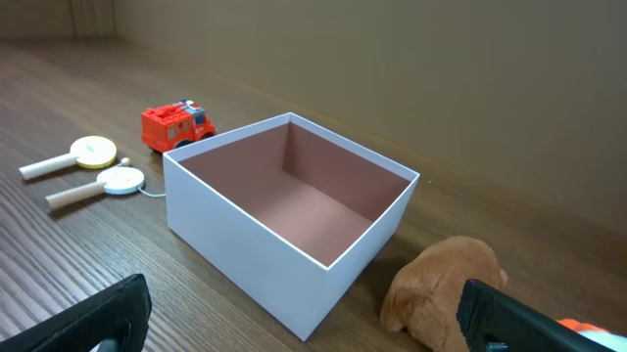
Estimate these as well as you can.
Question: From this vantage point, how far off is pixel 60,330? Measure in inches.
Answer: Roughly 2.4 inches.

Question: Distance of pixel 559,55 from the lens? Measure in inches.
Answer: About 18.3 inches.

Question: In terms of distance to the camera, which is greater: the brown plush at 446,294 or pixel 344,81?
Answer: Pixel 344,81 lies farther out.

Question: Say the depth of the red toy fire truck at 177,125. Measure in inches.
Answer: 16.3 inches from the camera.

